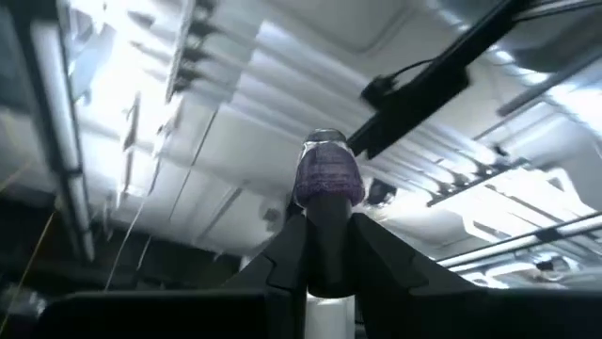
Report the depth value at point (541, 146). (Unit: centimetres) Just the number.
223.8
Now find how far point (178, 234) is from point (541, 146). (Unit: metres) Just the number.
4.510
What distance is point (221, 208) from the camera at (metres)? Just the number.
3.807
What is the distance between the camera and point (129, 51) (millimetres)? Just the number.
1542
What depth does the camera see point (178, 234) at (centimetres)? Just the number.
460.6
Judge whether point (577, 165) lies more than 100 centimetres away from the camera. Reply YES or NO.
YES
